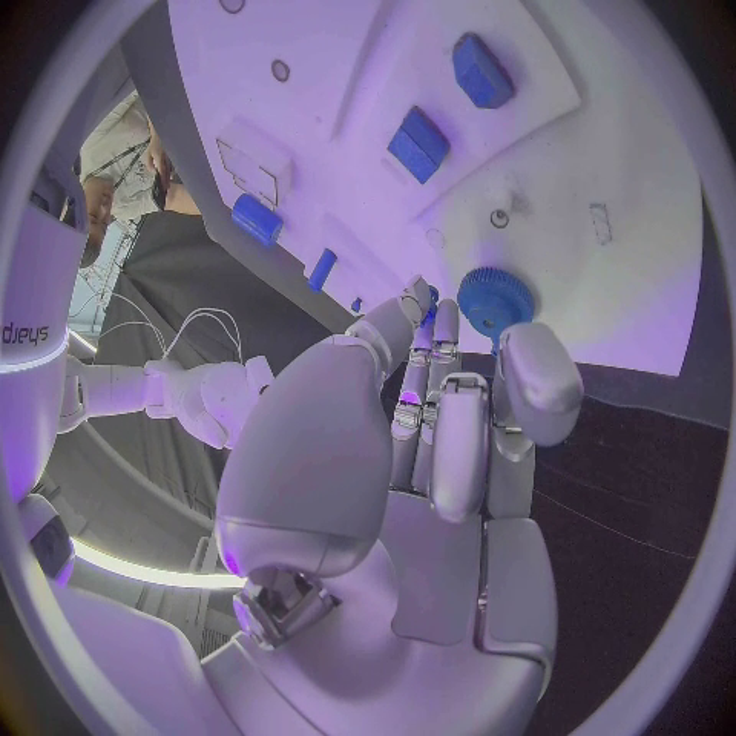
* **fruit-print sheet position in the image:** can't see any fruit-print sheet
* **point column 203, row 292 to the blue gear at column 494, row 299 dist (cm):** 139
